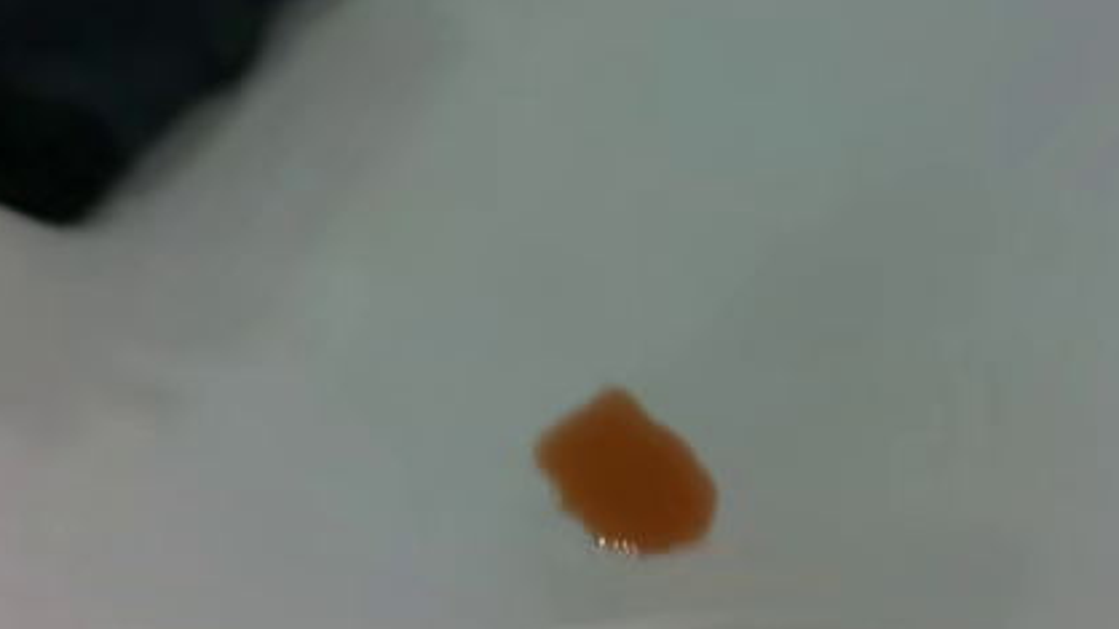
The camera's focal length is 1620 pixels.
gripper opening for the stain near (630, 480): 24 millimetres
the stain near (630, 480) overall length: 33 millimetres
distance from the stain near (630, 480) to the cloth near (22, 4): 159 millimetres
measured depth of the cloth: 331 millimetres
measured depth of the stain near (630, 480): 296 millimetres
